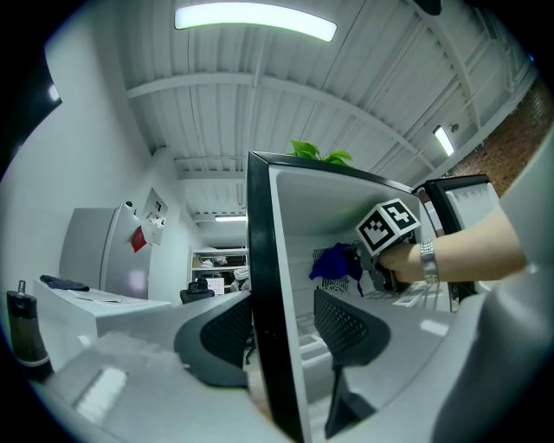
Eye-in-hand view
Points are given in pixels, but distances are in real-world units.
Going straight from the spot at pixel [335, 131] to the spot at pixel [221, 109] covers 1.64 m.
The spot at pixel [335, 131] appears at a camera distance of 1.67 m.
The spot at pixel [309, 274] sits 0.31 m from the camera.
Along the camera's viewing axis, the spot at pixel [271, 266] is 0.10 m out.
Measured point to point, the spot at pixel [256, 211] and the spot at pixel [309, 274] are 0.26 m apart.
